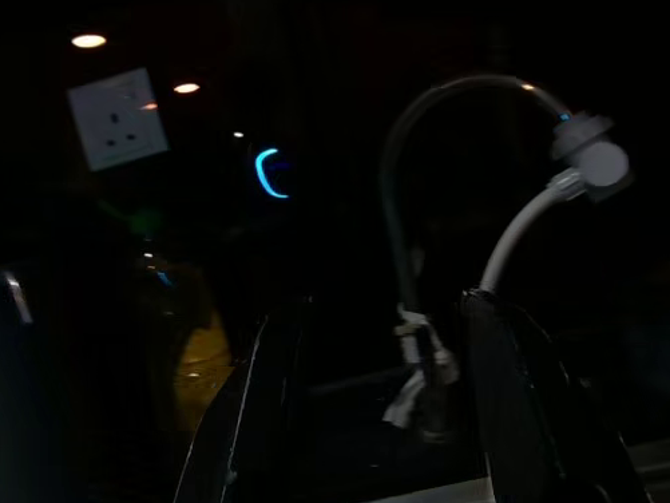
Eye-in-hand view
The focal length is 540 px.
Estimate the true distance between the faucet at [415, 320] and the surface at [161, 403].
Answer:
24.3 centimeters
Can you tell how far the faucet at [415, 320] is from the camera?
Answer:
46.1 centimeters
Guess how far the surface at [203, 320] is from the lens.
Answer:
47.8 centimeters
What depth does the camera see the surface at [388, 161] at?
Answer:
44.0 centimeters
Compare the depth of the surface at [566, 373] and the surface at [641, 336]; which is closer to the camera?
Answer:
The surface at [566, 373]
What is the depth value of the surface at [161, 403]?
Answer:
50.1 centimeters
